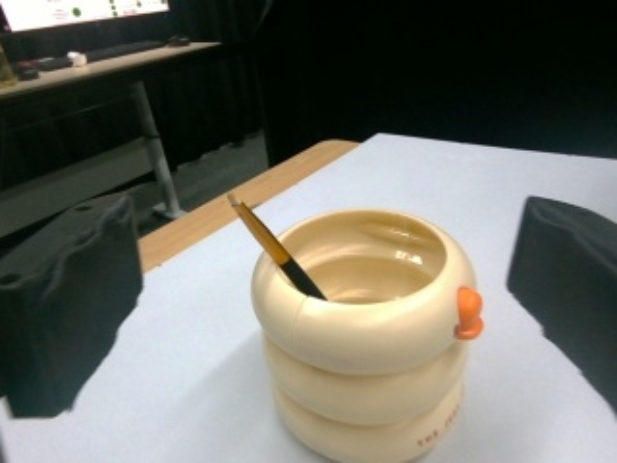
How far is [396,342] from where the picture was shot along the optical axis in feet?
0.527

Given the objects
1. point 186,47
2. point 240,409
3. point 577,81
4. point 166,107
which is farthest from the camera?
point 166,107

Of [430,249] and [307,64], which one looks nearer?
[430,249]

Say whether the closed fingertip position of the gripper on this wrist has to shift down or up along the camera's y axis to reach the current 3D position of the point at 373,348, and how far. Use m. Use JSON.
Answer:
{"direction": "down", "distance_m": 0.043}

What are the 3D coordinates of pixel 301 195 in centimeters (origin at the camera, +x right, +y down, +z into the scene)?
(-0.8, -4.2, 48.9)

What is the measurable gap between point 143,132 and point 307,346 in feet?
5.811

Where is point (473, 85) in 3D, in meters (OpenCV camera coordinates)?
(0.313, -0.277, 0.804)

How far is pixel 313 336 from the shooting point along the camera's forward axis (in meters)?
0.166

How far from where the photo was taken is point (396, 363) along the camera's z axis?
6.51 inches

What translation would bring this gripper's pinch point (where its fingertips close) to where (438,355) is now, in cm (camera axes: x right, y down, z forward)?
(4.7, 4.9, 6.1)

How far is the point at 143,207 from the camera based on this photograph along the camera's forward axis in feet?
6.798

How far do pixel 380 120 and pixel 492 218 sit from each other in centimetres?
69.1

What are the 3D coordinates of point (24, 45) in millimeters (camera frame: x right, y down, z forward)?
(-1043, -683, 1489)

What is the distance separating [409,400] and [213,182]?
2.188 m

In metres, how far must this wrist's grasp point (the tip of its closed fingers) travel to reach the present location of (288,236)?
0.108

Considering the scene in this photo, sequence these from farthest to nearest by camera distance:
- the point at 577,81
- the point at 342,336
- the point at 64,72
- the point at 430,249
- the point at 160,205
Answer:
1. the point at 160,205
2. the point at 64,72
3. the point at 577,81
4. the point at 430,249
5. the point at 342,336

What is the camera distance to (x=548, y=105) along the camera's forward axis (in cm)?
70.1

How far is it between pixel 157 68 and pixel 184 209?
0.957 meters

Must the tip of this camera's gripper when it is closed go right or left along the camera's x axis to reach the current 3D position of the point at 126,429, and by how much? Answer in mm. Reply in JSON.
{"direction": "left", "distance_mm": 112}

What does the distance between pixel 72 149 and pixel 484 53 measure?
158.3 centimetres

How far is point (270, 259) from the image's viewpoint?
0.646ft

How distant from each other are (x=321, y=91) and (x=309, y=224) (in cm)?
106.3

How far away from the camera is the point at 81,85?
39.59 inches

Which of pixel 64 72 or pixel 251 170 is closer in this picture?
pixel 64 72

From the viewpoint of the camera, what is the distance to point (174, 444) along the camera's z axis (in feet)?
0.743

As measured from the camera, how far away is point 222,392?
0.255 meters
